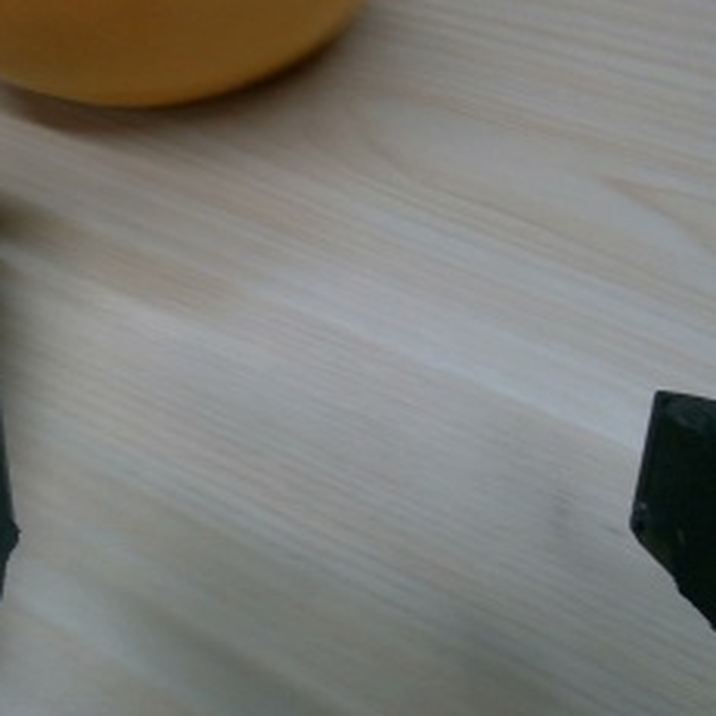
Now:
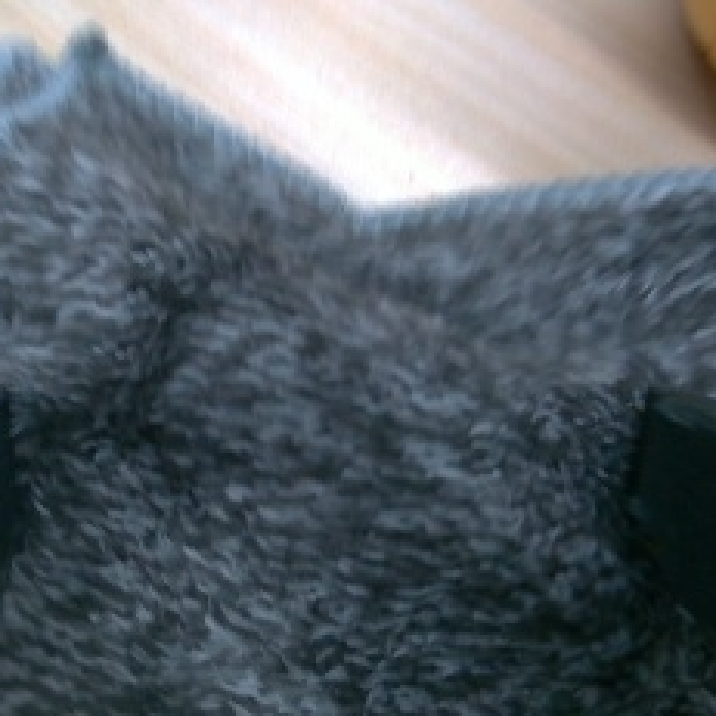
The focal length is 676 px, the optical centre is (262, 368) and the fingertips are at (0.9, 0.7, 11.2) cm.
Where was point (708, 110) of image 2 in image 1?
[17, 97]
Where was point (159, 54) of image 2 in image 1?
out of view
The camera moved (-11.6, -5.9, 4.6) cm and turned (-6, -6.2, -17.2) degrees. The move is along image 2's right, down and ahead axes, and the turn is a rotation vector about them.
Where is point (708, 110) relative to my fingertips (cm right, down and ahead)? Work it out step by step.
In image 1: (17, 97)
Lens distortion: small
With the camera's turn undone = (17, 97) rotated by (6, 6.2, 17.2) degrees = (188, -32)
Parallax in x = 188 - 708 = -520 px
Pixels from centre = 188 - 262 = -74 px
Depth = (focal length × move right - pixels from centre × move ahead) / parallax = (676 × (-11.6) - (-74) × 4.6) / (-520) = (-7841.6 - (-340.4)) / (-520) = -7501.2 / (-520) = 14.4 cm
Right of the camera = (x - centre x) × depth / focal length = (708 - 262) × 14.4 / 676 = 9.5 cm
Down from the camera = (y - centre y) × depth / focal length = (110 - 368) × 14.4 / 676 = -5.5 cm
From the fingertips = (right, down, depth) - fingertips = (9.5, -5.5, 14.4) - (0.9, 0.7, 11.2) = (8.6, -6.2, 3.2) cm
Is that point where the fingertips would close? no
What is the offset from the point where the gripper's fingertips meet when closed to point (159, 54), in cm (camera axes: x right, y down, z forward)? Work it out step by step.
In image 1: out of view, so can't triangulate
Estimated depth ≈ 15.7 cm
Right of the camera = (x - centre x) × depth / focal length = (159 - 262) × 15.7 / 676 = -2.4 cm
Down from the camera = (y - centre y) × depth / focal length = (54 - 368) × 15.7 / 676 = -7.3 cm
From the fingertips = (right, down, depth) - fingertips = (-2.4, -7.3, 15.7) - (0.9, 0.7, 11.2) = (-3.3, -8.0, 4.5) cm
Is that point where the fingertips would close? no
